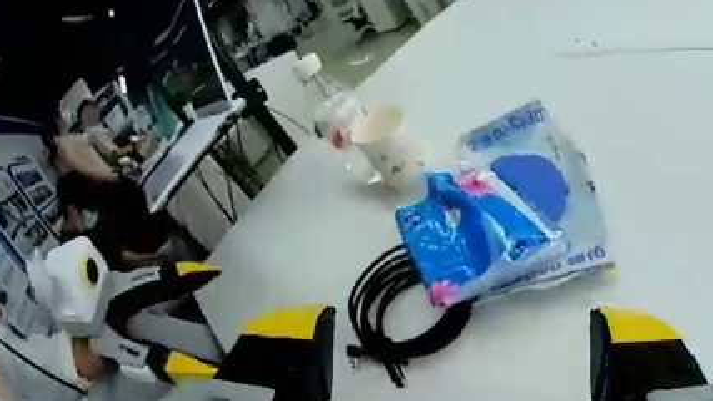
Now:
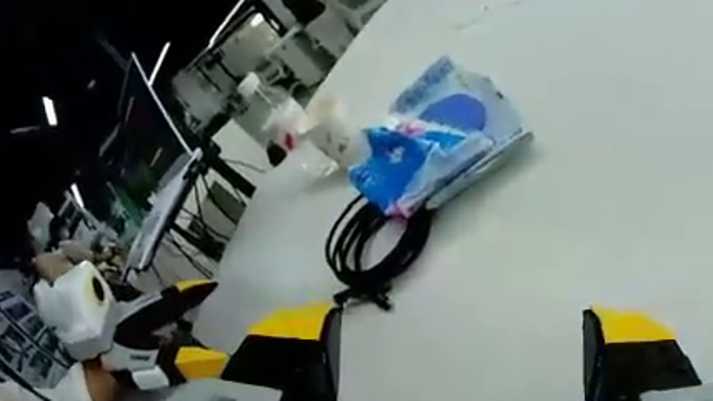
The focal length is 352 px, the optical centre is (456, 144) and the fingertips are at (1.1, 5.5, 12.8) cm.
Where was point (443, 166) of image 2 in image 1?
[506, 270]
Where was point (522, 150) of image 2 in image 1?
[597, 274]
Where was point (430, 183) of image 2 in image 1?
[484, 280]
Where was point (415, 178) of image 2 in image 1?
[468, 264]
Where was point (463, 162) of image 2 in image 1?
[529, 267]
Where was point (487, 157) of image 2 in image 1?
[557, 271]
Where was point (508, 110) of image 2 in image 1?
[595, 210]
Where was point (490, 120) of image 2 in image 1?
[570, 212]
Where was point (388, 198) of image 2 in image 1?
[433, 273]
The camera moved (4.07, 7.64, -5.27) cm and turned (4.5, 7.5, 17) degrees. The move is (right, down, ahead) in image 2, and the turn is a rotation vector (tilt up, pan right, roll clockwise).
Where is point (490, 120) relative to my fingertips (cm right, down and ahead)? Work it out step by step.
Match in image 1: (570, 212)
Lens distortion: small
Without the rotation = (570, 212) rotated by (-4.5, -7.5, -17) degrees = (541, 209)
Parallax in y = 209 - 120 = 89 px
Pixels from centre = 209 - 144 = 65 px
Depth = (focal length * move down - pixels from centre * move ahead) / parallax = (352 * 7.64 - 65 * (-5.27)) / 89 = (2689.28 - (-342.55)) / 89 = 3031.83 / 89 = 34.1 cm
Right of the camera = (x - centre x) * depth / focal length = (490 - 456) * 34.1 / 352 = 3.3 cm
Down from the camera = (y - centre y) * depth / focal length = (120 - 144) * 34.1 / 352 = -2.3 cm
Offset = (right, down, depth) - fingertips = (3.3, -2.3, 34.1) - (1.1, 5.5, 12.8) = (2.2, -7.8, 21.3) cm
Would closing now pinch that exact spot? no
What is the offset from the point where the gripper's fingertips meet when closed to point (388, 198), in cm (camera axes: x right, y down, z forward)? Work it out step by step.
Match in image 1: (433, 273)
Lens distortion: small
Without the rotation = (433, 273) rotated by (-4.5, -7.5, -17) degrees = (430, 315)
Parallax in y = 315 - 198 = 117 px
Pixels from centre = 315 - 144 = 171 px
Depth = (focal length * move down - pixels from centre * move ahead) / parallax = (352 * 7.64 - 171 * (-5.27)) / 117 = (2689.28 - (-901.17)) / 117 = 3590.45 / 117 = 30.7 cm
Right of the camera ~ -6.0 cm
Down from the camera ~ 4.9 cm
Offset = (right, down, depth) - fingertips = (-6.0, 4.9, 30.7) - (1.1, 5.5, 12.8) = (-7.1, -0.6, 17.9) cm
Would closing now pinch that exact spot? no
